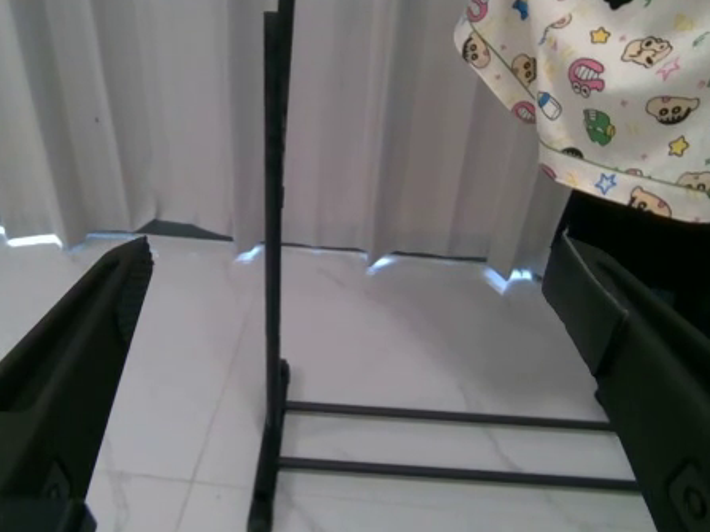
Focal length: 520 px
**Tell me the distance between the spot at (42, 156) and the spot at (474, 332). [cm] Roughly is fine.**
approximately 128 centimeters

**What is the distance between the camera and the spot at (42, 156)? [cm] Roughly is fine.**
approximately 138 centimeters

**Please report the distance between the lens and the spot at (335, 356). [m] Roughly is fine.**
approximately 1.20 meters

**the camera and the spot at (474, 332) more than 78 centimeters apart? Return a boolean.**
true

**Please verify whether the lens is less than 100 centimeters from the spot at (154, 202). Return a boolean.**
false

